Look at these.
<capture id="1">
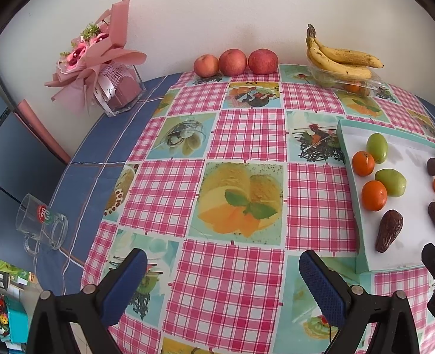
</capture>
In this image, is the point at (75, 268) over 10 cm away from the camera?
yes
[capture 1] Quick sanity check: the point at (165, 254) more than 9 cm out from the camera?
yes
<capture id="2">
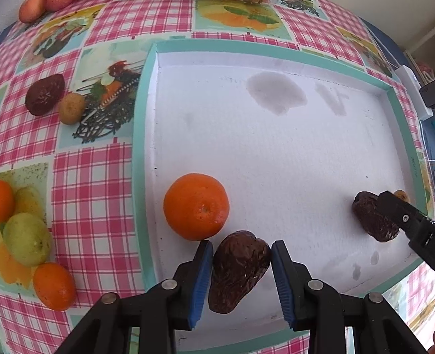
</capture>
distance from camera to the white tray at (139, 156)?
11.9 cm or so.
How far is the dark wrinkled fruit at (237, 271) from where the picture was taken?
10.6 cm.
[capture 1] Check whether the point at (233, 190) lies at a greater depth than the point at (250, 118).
no
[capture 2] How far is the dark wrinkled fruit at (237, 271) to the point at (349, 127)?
They're about 18.2 cm apart.
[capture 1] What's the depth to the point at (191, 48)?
Roughly 46.0 cm.
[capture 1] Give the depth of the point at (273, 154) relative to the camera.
I'd say 26.2 cm.
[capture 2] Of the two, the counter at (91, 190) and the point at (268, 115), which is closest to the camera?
The nearer one is the counter at (91, 190).
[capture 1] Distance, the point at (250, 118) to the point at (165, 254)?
Roughly 26.0 cm.
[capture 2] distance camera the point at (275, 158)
15.7 cm, roughly.
